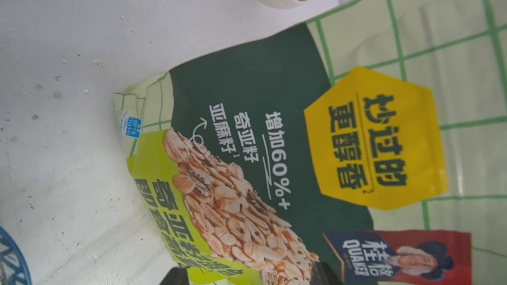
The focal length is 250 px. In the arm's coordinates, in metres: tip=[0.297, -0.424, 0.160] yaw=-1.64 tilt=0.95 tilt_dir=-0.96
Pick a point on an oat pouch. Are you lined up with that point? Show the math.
Oat pouch: pixel (342, 143)
Where the gripper would land if it went straight down: (100, 211)
Gap right in the picture ≈ 0.006 m
Gap up in the picture ≈ 0.046 m
Picture right, in the arm's axes = (cos(yaw), sin(yaw)) = (cos(-1.64), sin(-1.64)) = (-0.069, -0.998)
Picture up, in the arm's axes = (-sin(yaw), cos(yaw)) = (0.998, -0.069)
Move = gap right × picture right + gap up × picture up = 0.006 × (-0.069, -0.998) + 0.046 × (0.998, -0.069) = (0.045, -0.009) m
Goal = tip + move = (0.297, -0.424) + (0.045, -0.009) = (0.342, -0.433) m
Length of the move = √(0.045² + (-0.009)²) = 0.046 m
Lined up (within 0.02 m)? 0.046 ≥ 0.02, so no
